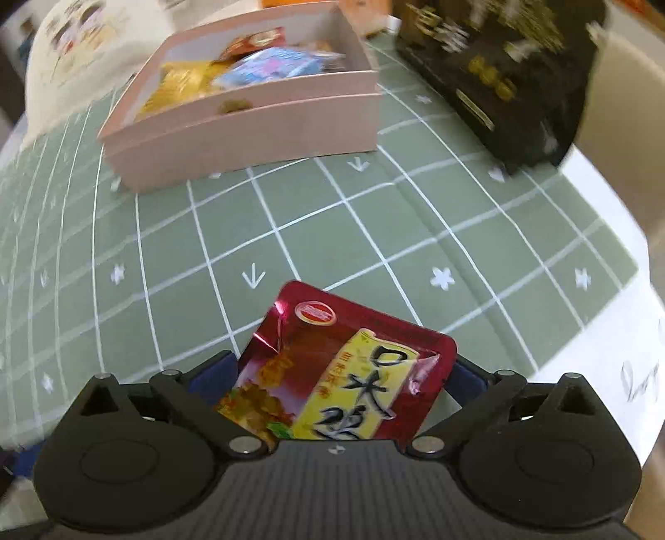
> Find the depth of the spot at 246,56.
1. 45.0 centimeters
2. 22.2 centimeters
2.
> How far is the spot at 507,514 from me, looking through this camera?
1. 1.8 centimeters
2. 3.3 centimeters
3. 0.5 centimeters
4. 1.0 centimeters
2.
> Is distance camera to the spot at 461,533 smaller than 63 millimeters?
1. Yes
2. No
1.
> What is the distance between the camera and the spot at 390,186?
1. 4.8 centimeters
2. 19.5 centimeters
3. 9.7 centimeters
2.
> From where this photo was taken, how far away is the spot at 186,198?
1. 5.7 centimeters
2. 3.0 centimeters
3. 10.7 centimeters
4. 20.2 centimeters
4.
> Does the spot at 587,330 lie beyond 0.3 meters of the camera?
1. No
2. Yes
1.
